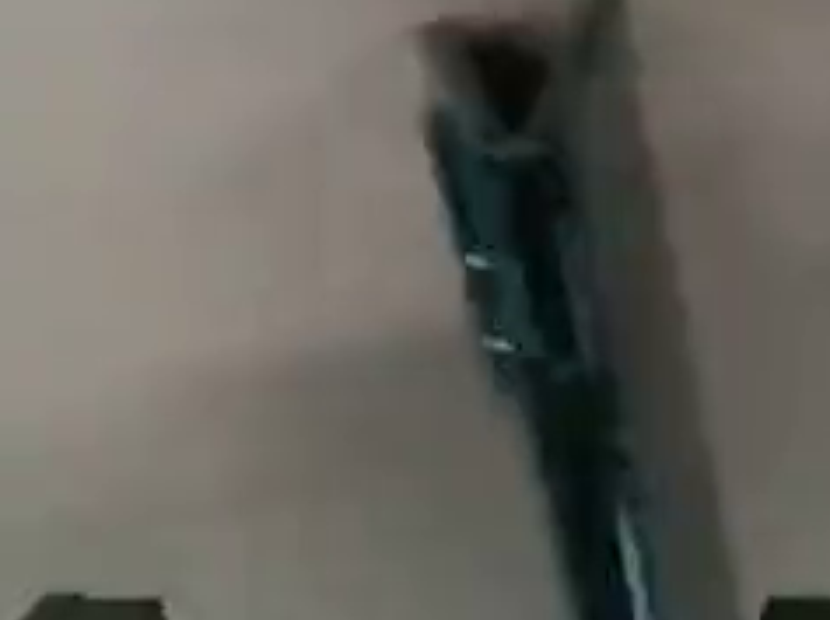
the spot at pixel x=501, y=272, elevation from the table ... 2.5 inches
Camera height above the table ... 9.0 inches
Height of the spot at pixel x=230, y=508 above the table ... 0.0 inches
